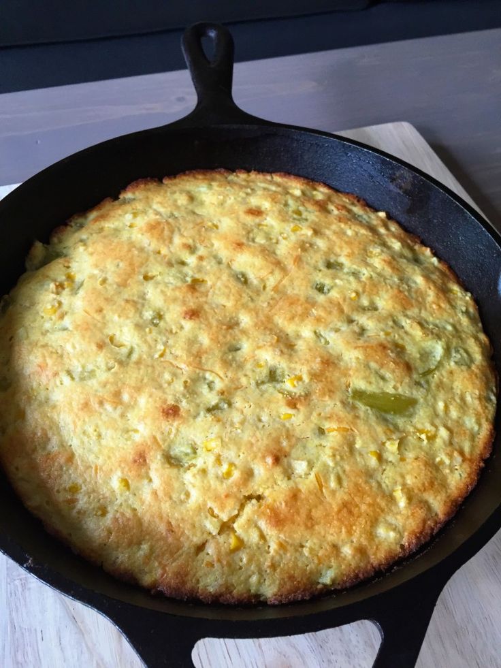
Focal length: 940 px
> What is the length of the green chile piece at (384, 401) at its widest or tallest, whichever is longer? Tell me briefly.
36 mm end to end.
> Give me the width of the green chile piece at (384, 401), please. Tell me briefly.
Close to 11 mm.
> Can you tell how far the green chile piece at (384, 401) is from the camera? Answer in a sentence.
It's about 527 mm away.
